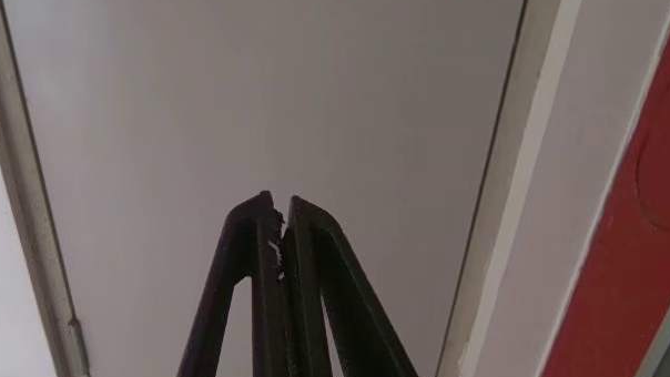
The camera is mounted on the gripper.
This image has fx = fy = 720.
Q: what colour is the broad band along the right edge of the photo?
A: red
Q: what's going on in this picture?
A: a dark two-fingered gripper is in front of a plain, pale door-like panel set in a frame, with more surfaces off to the side.
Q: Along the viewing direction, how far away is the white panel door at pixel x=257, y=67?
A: 743 mm
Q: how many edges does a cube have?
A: a cube has 12 edges.
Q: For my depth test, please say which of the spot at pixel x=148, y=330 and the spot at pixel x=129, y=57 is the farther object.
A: The spot at pixel x=148, y=330
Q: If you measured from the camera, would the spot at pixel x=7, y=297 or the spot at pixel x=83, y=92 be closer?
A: The spot at pixel x=83, y=92
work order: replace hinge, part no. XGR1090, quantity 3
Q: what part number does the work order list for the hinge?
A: the part number listed is XGR1090.
